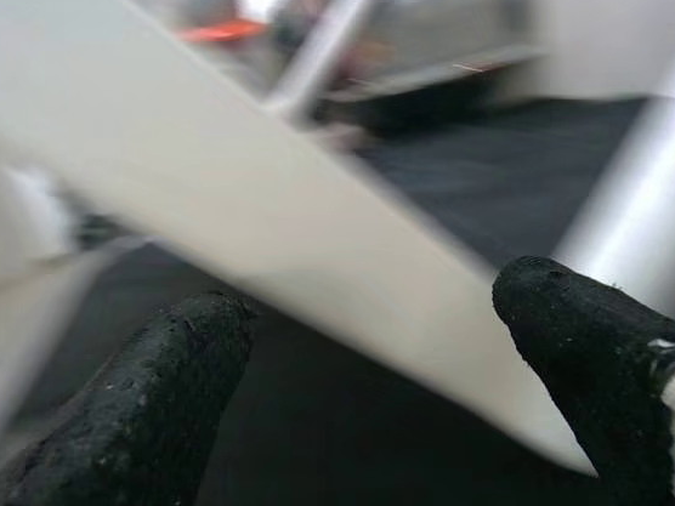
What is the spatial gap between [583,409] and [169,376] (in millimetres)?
62

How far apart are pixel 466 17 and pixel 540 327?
0.906 m

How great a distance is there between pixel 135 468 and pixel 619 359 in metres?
0.064

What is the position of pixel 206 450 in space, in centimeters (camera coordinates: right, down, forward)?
(-2.2, 3.3, 8.3)

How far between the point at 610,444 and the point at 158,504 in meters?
0.063

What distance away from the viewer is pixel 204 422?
8.0cm

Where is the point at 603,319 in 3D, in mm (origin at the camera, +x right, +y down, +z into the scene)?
(39, 10, 70)

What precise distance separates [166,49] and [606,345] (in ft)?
0.385

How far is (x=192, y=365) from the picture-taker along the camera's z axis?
7.7cm

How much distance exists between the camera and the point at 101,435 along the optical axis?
0.195ft

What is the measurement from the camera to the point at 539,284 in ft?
0.281

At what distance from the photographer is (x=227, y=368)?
9.3cm

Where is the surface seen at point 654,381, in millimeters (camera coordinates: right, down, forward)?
(39, 16, 59)

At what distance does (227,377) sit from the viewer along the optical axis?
0.094 m

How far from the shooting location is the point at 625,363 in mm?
64

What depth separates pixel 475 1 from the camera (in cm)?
85.4

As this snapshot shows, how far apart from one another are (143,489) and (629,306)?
0.071m

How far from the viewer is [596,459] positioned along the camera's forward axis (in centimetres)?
7.5
